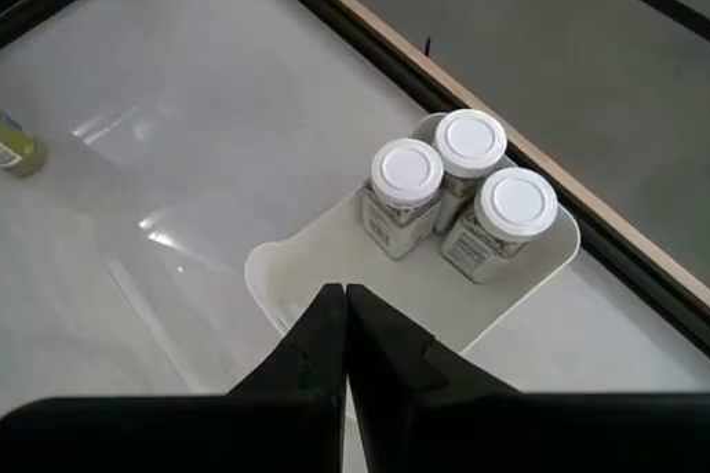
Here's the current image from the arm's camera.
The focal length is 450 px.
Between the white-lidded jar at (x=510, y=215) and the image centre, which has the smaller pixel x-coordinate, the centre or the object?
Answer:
The centre.
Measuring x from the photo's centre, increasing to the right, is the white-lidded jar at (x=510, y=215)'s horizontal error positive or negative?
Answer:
Positive.
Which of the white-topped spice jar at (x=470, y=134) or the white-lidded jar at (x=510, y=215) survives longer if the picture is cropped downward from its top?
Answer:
The white-lidded jar.
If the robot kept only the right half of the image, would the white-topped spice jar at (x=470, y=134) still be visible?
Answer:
Yes.
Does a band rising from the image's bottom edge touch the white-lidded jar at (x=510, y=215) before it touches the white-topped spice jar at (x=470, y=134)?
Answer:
Yes.
